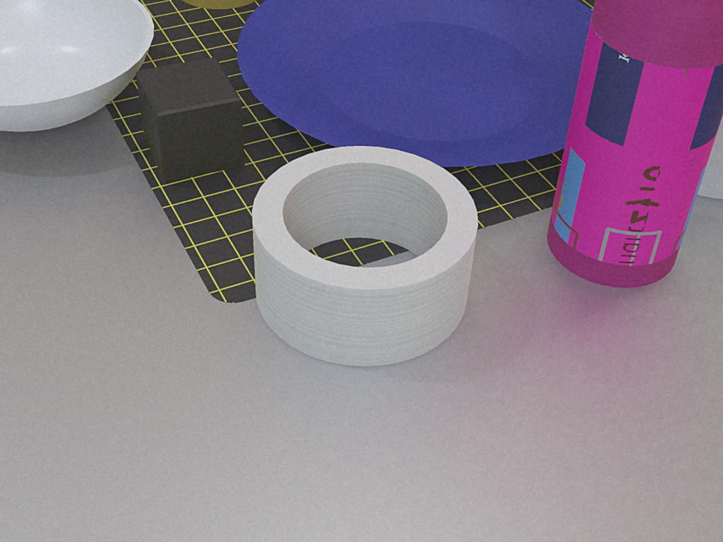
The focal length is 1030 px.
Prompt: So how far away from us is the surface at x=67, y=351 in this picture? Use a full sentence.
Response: From the lens, the surface at x=67, y=351 is about 47.0 centimetres away.

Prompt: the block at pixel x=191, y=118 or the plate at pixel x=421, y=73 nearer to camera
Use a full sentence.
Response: Between the block at pixel x=191, y=118 and the plate at pixel x=421, y=73, the one closer to the camera is the block.

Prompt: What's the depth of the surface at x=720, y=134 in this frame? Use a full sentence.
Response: The distance between the camera and the surface at x=720, y=134 comes out to 54.4 centimetres.

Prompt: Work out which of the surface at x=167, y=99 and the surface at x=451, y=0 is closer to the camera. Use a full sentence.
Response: Of the surface at x=167, y=99 and the surface at x=451, y=0, the shallower in depth is the surface at x=167, y=99.

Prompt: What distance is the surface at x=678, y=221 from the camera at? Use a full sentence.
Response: The range from the camera to the surface at x=678, y=221 is 49.4 centimetres.

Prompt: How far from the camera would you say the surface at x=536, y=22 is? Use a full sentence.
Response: The surface at x=536, y=22 appears at a camera distance of 68.4 centimetres.

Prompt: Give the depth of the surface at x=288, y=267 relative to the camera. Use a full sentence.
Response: The depth of the surface at x=288, y=267 is 44.5 centimetres.

